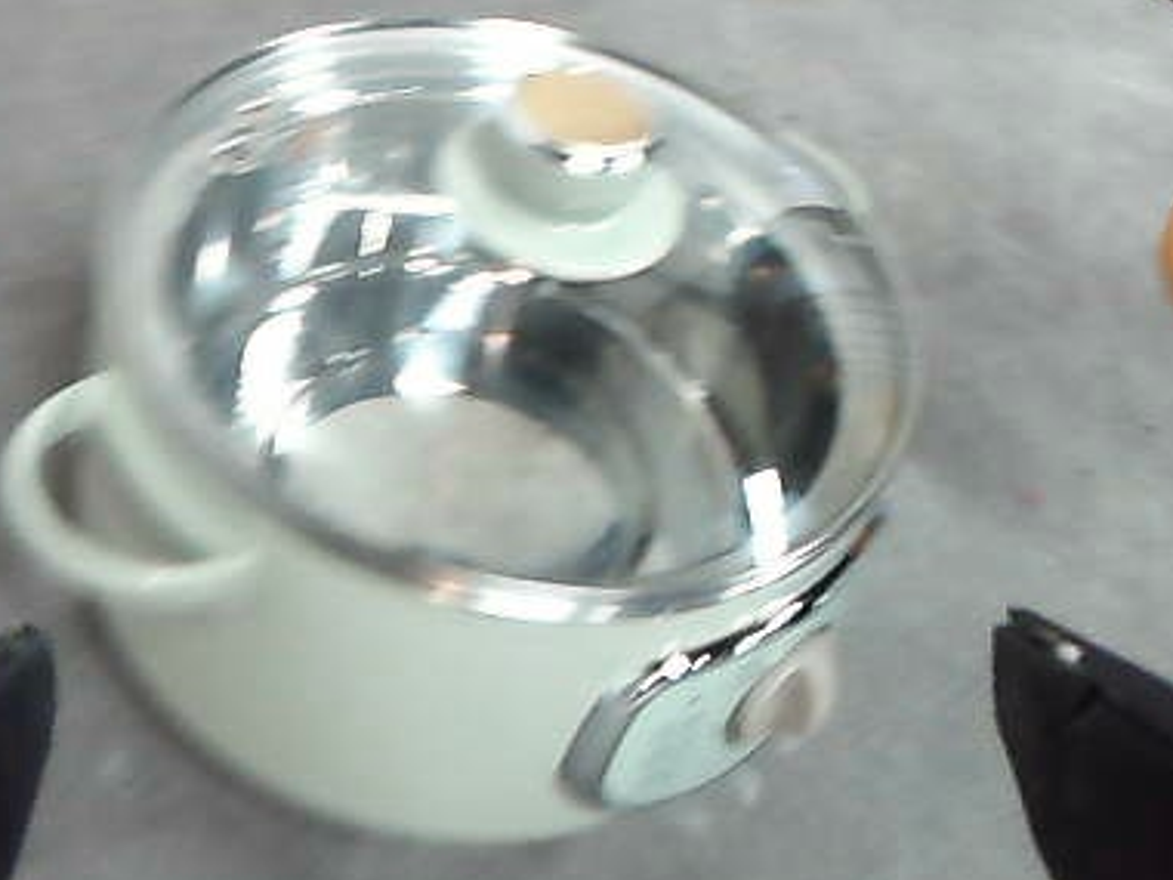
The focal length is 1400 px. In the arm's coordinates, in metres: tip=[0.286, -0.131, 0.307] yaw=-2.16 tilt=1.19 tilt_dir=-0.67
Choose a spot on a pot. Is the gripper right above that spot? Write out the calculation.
Pot: pixel (446, 566)
Spot straight below the gripper: below the picture
Gap right in the picture ≈ 0.009 m
Gap up in the picture ≈ 0.137 m
Picture right, in the arm's axes = (cos(yaw), sin(yaw)) = (cos(-2.16), sin(-2.16)) = (-0.556, -0.831)
Picture up, in the arm's axes = (-sin(yaw), cos(yaw)) = (0.831, -0.556)
Move = gap right * picture right + gap up * picture up = 0.009 * (-0.556, -0.831) + 0.137 * (0.831, -0.556) = (0.109, -0.084) m
Goal = tip + move = (0.286, -0.131) + (0.109, -0.084) = (0.395, -0.215) m
Length of the move = sqrt(0.109^2 + (-0.084)^2) = 0.138 m
Lined up (within 0.02 m)? 0.138 >= 0.02, so no
